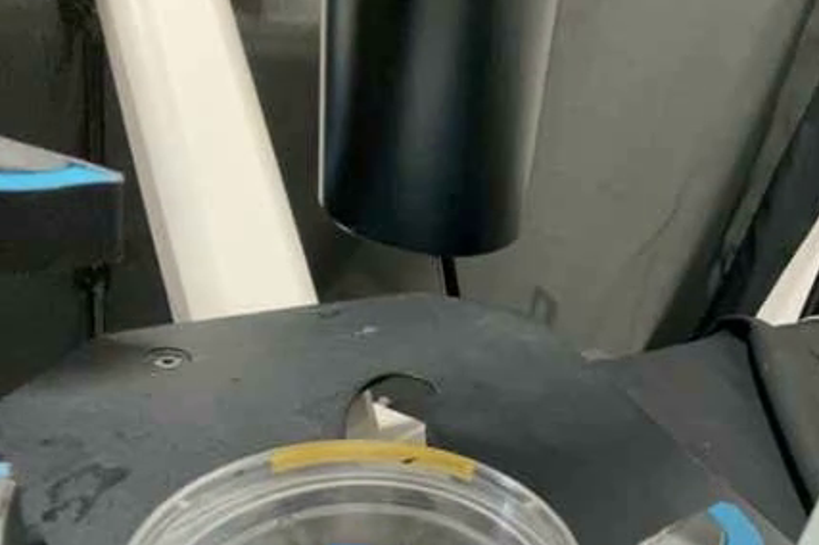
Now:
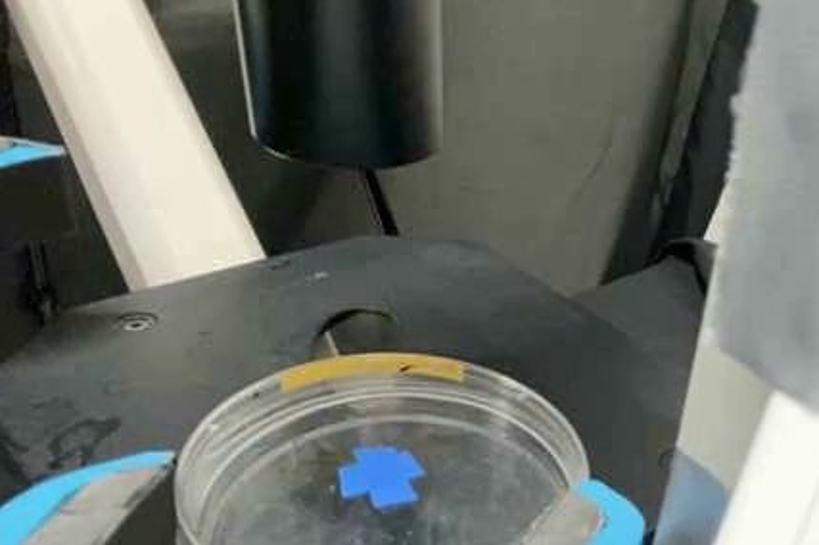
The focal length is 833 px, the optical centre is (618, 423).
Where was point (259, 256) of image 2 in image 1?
[310, 300]
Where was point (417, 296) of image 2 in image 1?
[464, 367]
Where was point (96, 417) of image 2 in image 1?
[104, 464]
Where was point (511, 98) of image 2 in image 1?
[588, 151]
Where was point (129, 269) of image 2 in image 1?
[175, 298]
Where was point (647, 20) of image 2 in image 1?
[734, 93]
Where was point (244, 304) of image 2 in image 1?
[284, 353]
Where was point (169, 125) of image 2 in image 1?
[241, 156]
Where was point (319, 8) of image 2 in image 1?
[409, 86]
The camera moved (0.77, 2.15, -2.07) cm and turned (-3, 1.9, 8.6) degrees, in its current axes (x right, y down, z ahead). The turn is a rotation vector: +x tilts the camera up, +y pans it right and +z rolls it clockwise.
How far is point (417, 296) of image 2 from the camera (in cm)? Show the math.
Same point in image 1: (464, 367)
Lens distortion: small
Without the rotation = (464, 367) rotated by (3, -1.9, -8.6) degrees = (425, 349)
Parallax in y = 349 - 296 = 53 px
Pixels from centre = 349 - 423 = -74 px
Depth = (focal length * move down - pixels from centre * move ahead) / parallax = (833 * 2.15 - (-74) * (-2.07)) / 53 = (1790.95 - 153.18) / 53 = 1637.77 / 53 = 30.9 cm
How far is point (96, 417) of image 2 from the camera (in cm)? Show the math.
Same point in image 1: (104, 464)
Lens distortion: too large to triangulate
Depth by eye ~ 23.8 cm
